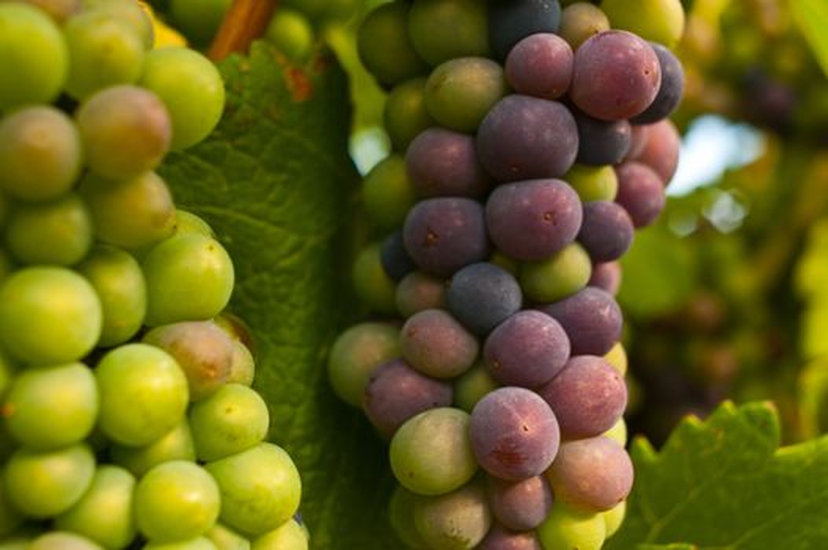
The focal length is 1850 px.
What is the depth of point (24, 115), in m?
0.246
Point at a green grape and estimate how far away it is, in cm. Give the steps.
Location: (140, 393)
Edges: (139, 445), (140, 344)
Size in the image = √((140 - 139)² + (445 - 344)²) = 101 px
Actual size ≈ 1.4 cm
Depth = focal length × actual size / size in the image = 1850 × 1.4 / 101 = 25.6 cm
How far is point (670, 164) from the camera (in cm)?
33.6
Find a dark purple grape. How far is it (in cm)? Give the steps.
Location: (527, 139)
Edges: (478, 143), (577, 134)
Size in the image = √((577 - 478)² + (143 - 134)²) = 99 px
Actual size ≈ 1.6 cm
Depth = focal length × actual size / size in the image = 1850 × 1.6 / 99 = 29.9 cm
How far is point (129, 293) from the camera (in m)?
0.263
